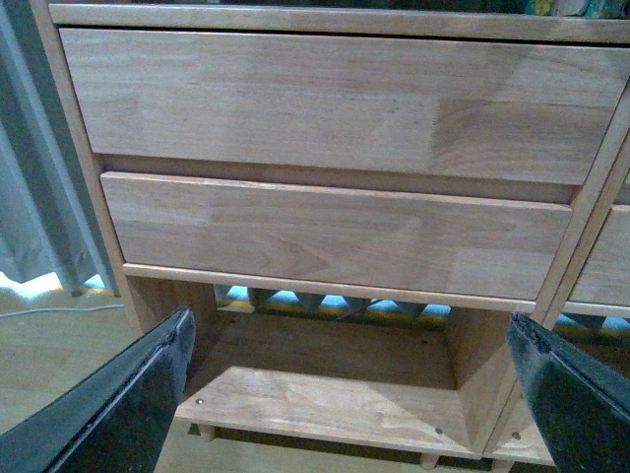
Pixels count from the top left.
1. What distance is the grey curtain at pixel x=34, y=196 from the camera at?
around 0.989 meters
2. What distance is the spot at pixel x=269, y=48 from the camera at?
around 0.370 meters
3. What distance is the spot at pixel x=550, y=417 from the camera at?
around 0.086 meters
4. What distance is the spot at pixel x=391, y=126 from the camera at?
around 0.395 meters
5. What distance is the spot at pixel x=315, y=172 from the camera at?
around 0.440 meters
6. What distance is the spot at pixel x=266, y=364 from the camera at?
around 0.850 meters
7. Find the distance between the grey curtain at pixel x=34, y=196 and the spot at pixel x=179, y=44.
around 0.846 meters
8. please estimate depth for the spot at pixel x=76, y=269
around 1.169 meters
